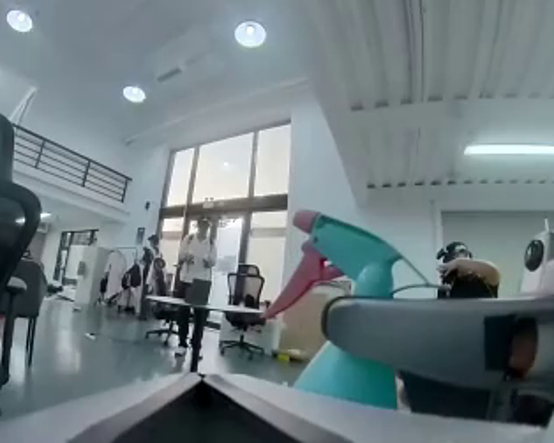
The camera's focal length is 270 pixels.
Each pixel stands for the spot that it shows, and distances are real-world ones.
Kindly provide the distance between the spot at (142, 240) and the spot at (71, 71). Roughly 411 centimetres.
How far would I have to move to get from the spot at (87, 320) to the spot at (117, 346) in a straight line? Roughly 144 centimetres.
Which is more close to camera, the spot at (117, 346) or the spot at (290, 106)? The spot at (117, 346).
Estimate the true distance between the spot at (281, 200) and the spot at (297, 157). Roughly 79 centimetres.
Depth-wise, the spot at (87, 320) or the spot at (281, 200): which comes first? The spot at (87, 320).
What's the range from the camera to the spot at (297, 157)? Roughly 476 centimetres.
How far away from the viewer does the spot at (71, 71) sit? Roughly 410 centimetres.
